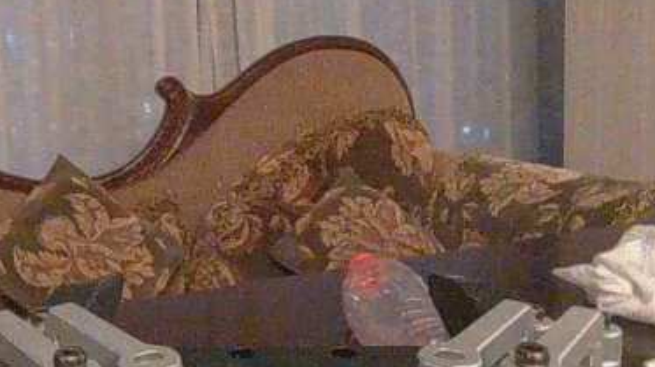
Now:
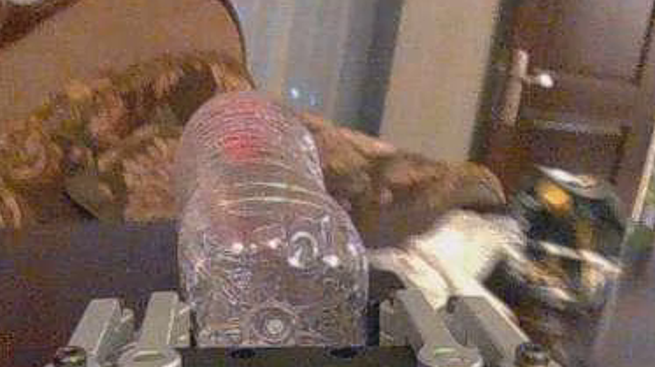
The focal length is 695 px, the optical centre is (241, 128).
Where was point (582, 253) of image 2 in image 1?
out of view
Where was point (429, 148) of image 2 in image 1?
[618, 169]
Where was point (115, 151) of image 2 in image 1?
[308, 214]
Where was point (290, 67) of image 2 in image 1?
[458, 110]
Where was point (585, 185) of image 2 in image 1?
out of view
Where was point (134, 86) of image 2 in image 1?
[315, 153]
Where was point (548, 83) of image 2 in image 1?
out of view
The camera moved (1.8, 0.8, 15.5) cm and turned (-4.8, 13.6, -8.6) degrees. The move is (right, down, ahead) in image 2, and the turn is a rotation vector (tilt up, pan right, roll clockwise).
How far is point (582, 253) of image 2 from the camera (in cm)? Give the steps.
In image 1: out of view, so can't triangulate
Depth by eye ≈ 55.1 cm
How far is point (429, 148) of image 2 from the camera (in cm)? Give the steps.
In image 1: (618, 169)
Lens distortion: small
Without the rotation = (618, 169) rotated by (4.8, -13.6, 8.6) degrees = (420, 149)
Parallax in x = 420 - 429 = -9 px, too small to triangulate
Depth by eye ≈ 257.8 cm
